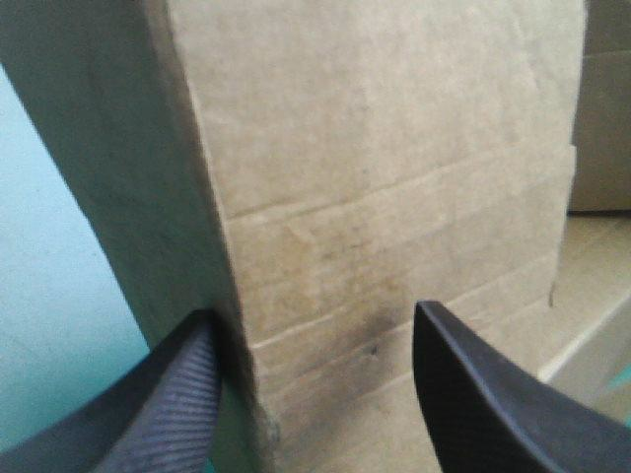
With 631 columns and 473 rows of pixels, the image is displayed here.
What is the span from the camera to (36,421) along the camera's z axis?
1.109 ft

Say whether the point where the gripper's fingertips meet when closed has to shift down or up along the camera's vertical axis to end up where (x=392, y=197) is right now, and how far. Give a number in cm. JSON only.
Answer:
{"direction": "up", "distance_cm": 3.5}

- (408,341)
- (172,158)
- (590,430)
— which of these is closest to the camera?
(590,430)

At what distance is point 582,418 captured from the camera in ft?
0.226

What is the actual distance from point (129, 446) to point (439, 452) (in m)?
0.065

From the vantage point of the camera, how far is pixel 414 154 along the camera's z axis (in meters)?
0.117

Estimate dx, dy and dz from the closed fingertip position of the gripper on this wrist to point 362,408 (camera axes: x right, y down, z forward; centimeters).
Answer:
(1.2, 2.2, 1.2)

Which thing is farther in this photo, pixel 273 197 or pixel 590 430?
pixel 273 197

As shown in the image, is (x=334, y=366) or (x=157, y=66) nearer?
(x=157, y=66)

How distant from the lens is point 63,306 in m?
0.381

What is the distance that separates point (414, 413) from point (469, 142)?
82mm

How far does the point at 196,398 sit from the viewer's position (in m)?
0.097

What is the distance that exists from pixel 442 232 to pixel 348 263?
0.032 metres

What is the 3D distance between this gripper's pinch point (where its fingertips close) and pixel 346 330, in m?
0.007

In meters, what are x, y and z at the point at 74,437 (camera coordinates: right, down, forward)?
(-0.033, 0.031, 0.068)

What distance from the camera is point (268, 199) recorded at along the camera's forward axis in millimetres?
96

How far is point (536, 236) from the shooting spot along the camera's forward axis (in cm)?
16.0

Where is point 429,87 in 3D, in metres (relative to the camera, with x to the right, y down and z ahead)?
(0.027, -0.029, 0.114)

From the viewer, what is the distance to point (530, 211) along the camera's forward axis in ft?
0.504

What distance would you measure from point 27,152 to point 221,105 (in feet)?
1.355

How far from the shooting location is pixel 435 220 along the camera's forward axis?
0.419 ft

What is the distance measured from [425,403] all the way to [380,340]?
0.022m

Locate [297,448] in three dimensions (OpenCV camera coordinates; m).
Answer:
(-0.004, 0.059, 0.122)

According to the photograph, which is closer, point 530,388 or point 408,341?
point 530,388

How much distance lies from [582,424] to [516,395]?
1.0 centimetres

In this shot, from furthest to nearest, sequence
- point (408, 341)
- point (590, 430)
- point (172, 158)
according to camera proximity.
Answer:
point (408, 341) → point (172, 158) → point (590, 430)

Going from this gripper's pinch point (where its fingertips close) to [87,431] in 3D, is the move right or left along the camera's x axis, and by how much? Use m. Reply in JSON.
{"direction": "left", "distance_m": 0.033}
